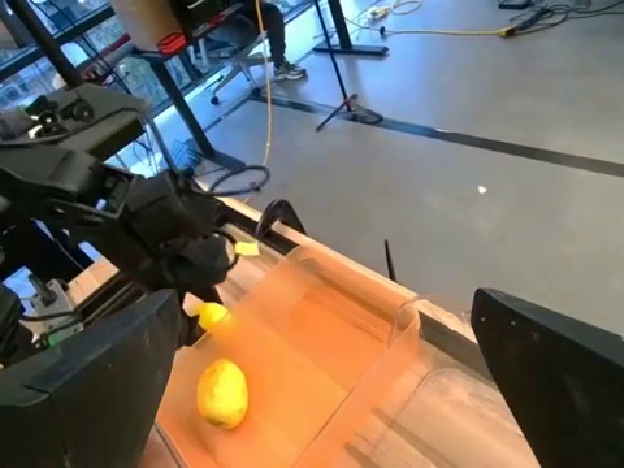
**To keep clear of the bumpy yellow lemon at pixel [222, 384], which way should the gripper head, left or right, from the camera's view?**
right

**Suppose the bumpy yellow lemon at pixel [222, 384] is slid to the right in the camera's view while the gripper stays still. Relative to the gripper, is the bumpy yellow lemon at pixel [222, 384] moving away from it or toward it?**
toward it

